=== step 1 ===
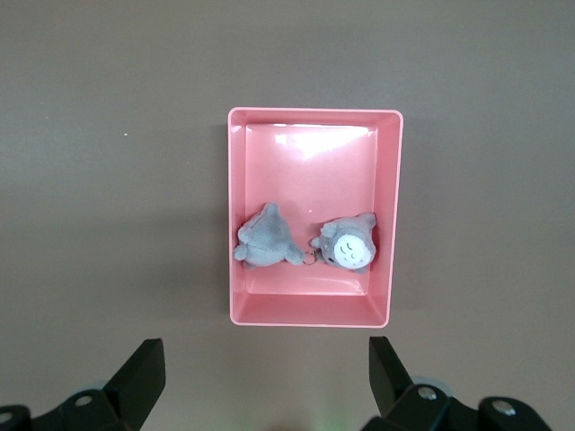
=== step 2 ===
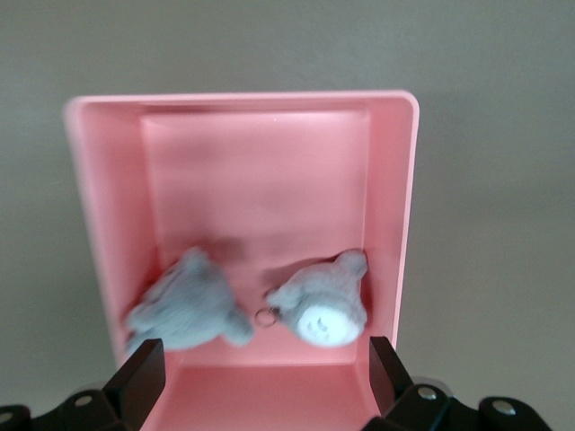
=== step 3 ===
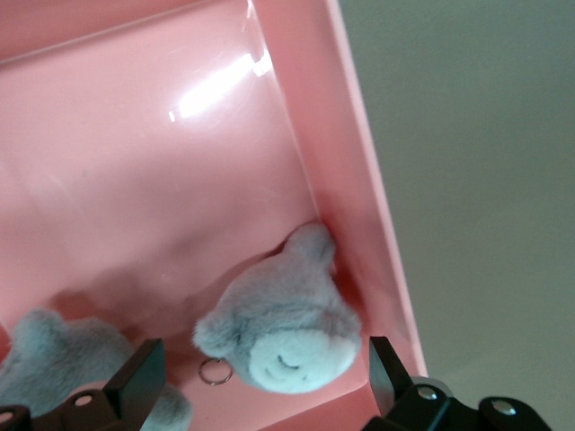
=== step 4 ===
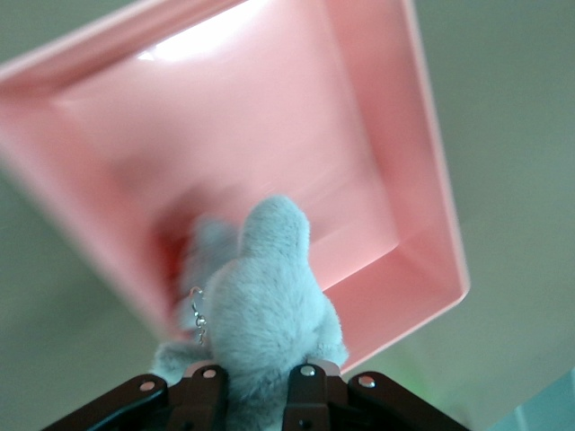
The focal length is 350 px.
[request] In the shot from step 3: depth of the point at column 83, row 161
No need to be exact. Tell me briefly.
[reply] About 20 cm from the camera.
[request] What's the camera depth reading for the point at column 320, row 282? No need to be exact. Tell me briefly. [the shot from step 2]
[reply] Close to 33 cm.
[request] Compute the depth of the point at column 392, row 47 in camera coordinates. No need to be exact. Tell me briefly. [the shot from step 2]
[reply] The depth is 31 cm.
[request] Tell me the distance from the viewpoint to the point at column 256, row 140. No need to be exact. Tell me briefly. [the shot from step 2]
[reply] Maybe 34 cm.
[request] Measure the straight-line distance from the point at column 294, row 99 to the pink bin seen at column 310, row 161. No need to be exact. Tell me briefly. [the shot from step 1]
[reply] Looks like 10 cm.
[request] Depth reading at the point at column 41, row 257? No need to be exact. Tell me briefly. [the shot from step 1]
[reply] 62 cm, roughly.
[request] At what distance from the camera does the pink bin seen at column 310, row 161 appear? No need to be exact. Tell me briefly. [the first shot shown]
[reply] The pink bin seen at column 310, row 161 sits about 58 cm away.
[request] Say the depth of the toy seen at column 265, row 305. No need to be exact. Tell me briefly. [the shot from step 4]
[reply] It's roughly 14 cm from the lens.
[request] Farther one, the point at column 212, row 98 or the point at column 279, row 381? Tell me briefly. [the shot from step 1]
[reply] The point at column 279, row 381 sits farther back.
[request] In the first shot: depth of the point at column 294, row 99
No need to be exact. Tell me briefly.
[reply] About 56 cm from the camera.
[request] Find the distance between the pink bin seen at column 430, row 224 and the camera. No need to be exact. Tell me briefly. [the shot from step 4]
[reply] It's 33 cm away.
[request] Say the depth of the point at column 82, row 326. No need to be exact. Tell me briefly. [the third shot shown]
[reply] Roughly 21 cm from the viewpoint.
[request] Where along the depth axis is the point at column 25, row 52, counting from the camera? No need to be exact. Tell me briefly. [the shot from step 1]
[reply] The depth is 56 cm.
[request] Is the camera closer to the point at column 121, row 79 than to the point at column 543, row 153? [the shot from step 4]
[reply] yes
